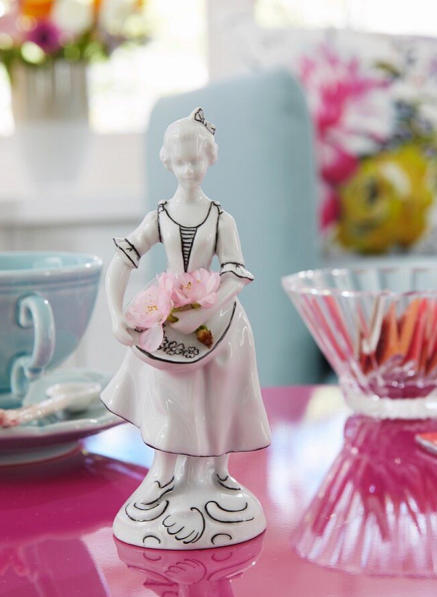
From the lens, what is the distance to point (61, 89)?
2.20m

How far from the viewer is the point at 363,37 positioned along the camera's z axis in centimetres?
193

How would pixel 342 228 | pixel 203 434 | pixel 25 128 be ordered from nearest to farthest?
1. pixel 203 434
2. pixel 342 228
3. pixel 25 128

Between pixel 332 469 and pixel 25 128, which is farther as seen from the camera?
pixel 25 128

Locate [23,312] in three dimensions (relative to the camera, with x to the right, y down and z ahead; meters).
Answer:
(-0.13, 0.01, 0.65)

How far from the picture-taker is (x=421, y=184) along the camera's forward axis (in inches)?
72.6

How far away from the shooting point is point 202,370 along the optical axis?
494 millimetres

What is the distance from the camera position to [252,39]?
1929mm

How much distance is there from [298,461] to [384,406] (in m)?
0.16

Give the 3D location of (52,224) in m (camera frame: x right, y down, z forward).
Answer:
(-0.39, -0.17, 2.23)

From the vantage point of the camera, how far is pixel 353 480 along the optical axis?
23.8 inches

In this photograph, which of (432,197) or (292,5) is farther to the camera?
(292,5)

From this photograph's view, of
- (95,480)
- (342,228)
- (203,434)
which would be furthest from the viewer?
(342,228)

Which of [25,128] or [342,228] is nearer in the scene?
[342,228]

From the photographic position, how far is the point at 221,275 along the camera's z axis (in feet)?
1.60

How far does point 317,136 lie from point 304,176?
32 cm

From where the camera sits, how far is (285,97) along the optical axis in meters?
1.50

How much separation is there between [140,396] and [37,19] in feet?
5.69

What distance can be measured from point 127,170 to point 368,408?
1.84 metres

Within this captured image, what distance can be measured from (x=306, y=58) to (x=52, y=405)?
1.33 m

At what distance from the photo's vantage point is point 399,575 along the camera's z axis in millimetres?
445

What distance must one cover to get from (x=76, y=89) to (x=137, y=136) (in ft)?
1.15

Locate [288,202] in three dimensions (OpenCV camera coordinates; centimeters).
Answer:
(11, -15, 149)
